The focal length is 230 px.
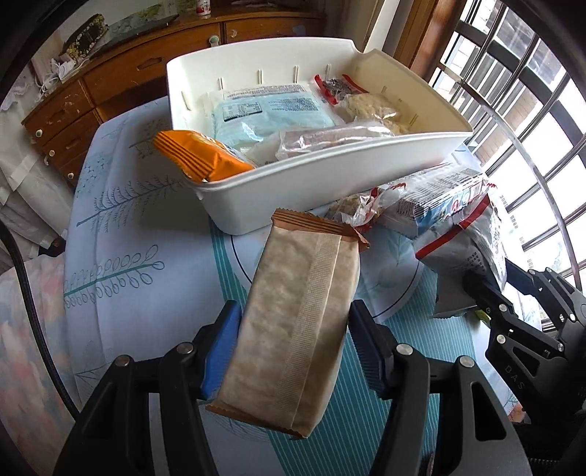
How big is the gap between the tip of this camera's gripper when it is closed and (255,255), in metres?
0.074

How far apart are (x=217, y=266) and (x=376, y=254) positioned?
0.144m

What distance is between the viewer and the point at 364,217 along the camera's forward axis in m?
0.168

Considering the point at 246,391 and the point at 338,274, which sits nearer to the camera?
the point at 246,391

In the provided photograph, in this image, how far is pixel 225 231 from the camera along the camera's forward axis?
18.4 centimetres

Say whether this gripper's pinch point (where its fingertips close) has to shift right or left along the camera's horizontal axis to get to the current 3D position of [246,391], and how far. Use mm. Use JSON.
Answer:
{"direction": "left", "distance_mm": 20}

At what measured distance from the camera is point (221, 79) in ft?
0.789

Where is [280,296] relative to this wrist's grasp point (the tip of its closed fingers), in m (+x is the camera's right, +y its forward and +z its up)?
(-0.005, -0.026, 0.012)

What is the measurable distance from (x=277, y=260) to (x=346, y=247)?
1.40 inches

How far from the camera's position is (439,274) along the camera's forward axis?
166mm

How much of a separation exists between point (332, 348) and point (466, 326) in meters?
0.201

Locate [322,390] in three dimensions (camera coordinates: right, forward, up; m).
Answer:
(0.014, 0.087, -0.065)

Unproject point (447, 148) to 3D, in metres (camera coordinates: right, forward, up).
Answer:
(0.177, 0.193, 0.114)

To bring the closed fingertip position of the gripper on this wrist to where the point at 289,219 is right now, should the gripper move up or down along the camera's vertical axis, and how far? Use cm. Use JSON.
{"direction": "up", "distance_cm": 5.0}

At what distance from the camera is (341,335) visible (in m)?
0.099

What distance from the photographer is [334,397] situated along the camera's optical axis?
0.154 meters

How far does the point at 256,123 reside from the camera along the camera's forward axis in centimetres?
21.4

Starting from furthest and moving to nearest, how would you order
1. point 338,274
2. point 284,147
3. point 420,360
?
point 284,147, point 338,274, point 420,360

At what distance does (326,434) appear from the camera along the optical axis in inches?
5.54

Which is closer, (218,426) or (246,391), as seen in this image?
(246,391)

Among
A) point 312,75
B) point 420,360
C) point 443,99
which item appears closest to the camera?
point 420,360

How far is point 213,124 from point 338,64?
24.6 cm

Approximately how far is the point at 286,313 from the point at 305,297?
12 mm

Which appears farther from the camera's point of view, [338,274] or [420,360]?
[338,274]

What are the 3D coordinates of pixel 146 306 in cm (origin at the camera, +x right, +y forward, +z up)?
(-12.8, 16.5, -5.2)

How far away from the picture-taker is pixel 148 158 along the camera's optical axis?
0.223m

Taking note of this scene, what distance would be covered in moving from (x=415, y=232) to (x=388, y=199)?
0.034 meters
